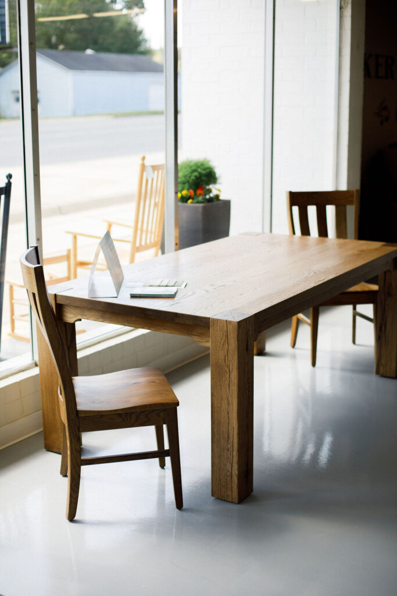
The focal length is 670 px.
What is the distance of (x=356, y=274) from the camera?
3.16m

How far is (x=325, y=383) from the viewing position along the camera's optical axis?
3.82 meters

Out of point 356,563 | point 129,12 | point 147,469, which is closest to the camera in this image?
point 356,563

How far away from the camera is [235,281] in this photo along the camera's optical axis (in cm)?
290

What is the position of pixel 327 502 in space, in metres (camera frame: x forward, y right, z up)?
(2.60, 0.50, -0.79)

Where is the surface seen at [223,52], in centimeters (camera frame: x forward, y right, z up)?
(459, 17, 167)

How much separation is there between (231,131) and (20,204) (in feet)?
7.00

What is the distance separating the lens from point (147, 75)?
389 cm

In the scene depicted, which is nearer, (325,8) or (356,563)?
(356,563)

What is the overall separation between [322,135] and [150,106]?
6.74 ft

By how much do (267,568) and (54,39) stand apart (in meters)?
2.57

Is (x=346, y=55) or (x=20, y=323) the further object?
(x=346, y=55)

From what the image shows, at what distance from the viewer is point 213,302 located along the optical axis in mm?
2586

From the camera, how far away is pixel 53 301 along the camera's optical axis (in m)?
2.71

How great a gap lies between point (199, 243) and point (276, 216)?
1179 millimetres

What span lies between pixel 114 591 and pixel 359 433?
1.54 m

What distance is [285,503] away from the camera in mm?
2590

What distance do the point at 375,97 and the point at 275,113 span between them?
6.85 feet

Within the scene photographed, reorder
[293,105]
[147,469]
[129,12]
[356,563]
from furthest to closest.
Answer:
1. [293,105]
2. [129,12]
3. [147,469]
4. [356,563]

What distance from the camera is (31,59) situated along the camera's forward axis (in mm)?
2934

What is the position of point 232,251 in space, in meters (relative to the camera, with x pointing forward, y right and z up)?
(3.58, 0.18, 0.25)

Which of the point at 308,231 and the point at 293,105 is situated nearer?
the point at 308,231

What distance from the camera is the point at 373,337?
184 inches
